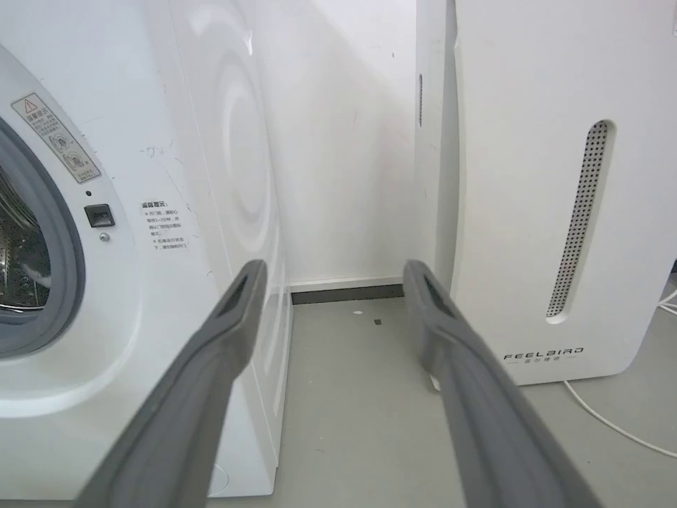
Depth of the washer @ (183, 177) from the viewer? Roughly 289 mm from the viewpoint.
Would you say the white FEELBIRD appliance @ (514, 177) sits under 200 mm away from the camera? No
Could you estimate how far pixel (73, 211) is from the camera? Its depth is about 319 mm.
Find which of pixel (357, 92) and pixel (165, 344) lies farther from the camera. It's pixel (357, 92).
Please report the distance between the lens and pixel (656, 444). Around 570 mm.
